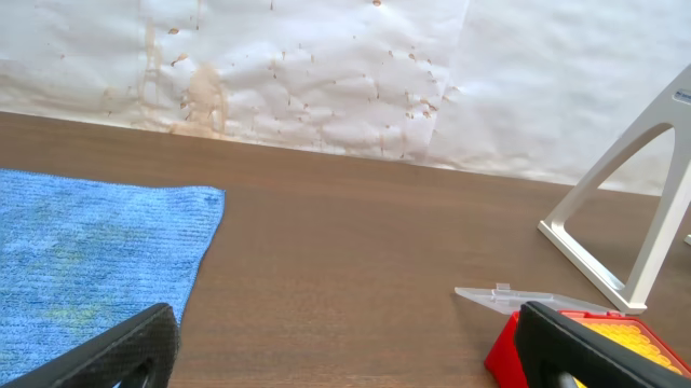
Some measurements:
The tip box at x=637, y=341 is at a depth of 271 millimeters.
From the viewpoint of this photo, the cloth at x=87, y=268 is 304 millimeters away.
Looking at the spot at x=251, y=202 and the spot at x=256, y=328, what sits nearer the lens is the spot at x=256, y=328.
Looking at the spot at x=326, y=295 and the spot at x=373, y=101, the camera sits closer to the spot at x=326, y=295.
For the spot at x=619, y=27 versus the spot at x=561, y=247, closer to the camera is the spot at x=561, y=247.
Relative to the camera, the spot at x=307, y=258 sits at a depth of 375 millimeters.
